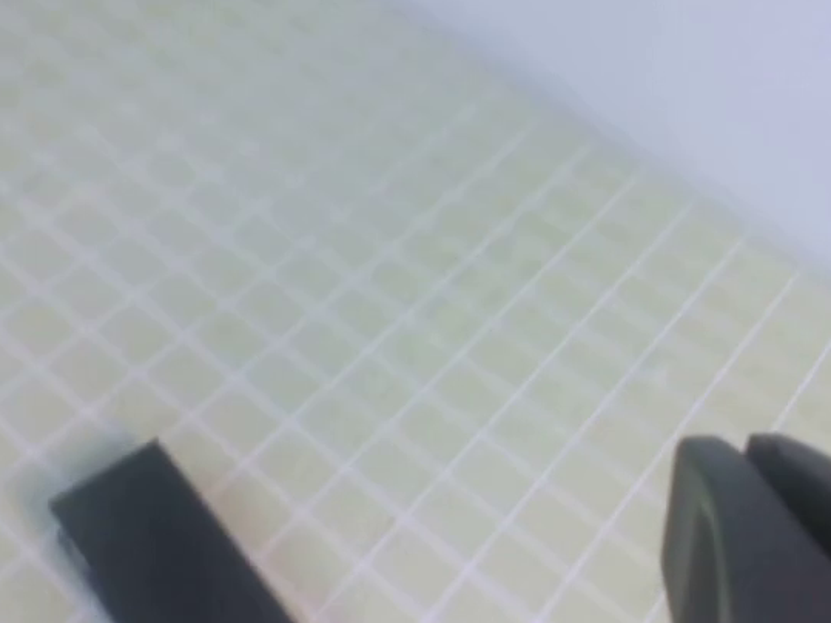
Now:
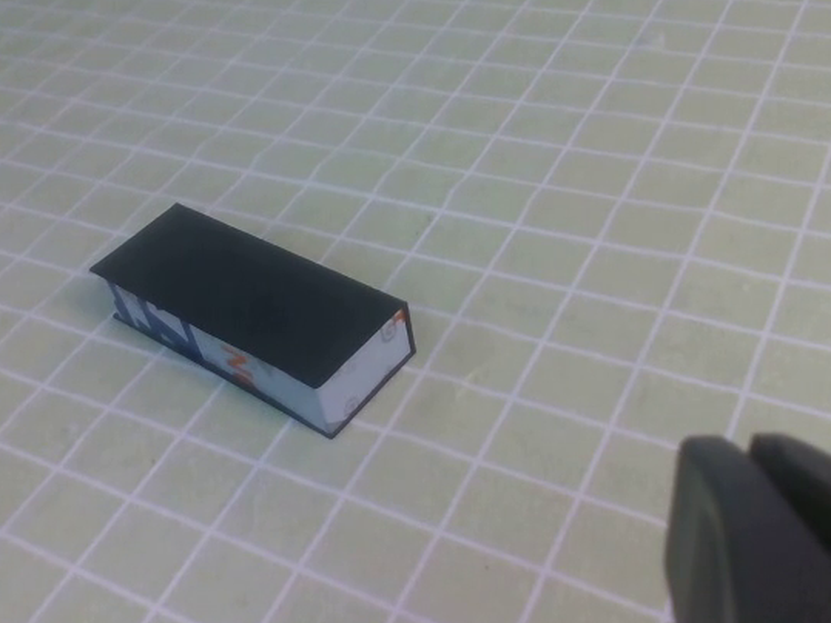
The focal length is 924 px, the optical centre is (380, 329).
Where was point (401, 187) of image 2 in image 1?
[376, 466]
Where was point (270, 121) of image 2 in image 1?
[274, 314]
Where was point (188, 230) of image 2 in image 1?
[156, 486]
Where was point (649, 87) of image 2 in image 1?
[638, 431]
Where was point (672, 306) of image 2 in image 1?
out of view
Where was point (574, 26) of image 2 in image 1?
[592, 313]
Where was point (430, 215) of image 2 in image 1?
[393, 518]
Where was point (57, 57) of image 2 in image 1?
[80, 122]
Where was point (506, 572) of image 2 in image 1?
out of view
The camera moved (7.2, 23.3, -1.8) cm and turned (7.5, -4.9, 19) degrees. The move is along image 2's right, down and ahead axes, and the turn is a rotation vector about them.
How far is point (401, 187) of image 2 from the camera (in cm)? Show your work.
Same point in image 1: (376, 466)
Lens distortion: small
With the camera's turn undone = (376, 466) rotated by (-7.5, 4.9, -19) degrees = (522, 572)
Disparity in y = 572 - 187 = 385 px
Pixels from centre = 572 - 329 = 243 px
Depth = (focal length * move down - pixels from centre * move ahead) / disparity = (924 * 23.3 - 243 * (-1.8)) / 385 = (21529.2 - (-437.4)) / 385 = 21966.6 / 385 = 57.1 cm
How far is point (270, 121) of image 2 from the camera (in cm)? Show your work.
Same point in image 1: (274, 314)
Lens distortion: small
With the camera's turn undone = (274, 314) rotated by (-7.5, 4.9, -19) degrees = (372, 456)
Disparity in y = 456 - 121 = 335 px
Pixels from centre = 456 - 329 = 127 px
Depth = (focal length * move down - pixels from centre * move ahead) / disparity = (924 * 23.3 - 127 * (-1.8)) / 335 = (21529.2 - (-228.6)) / 335 = 21757.8 / 335 = 64.9 cm
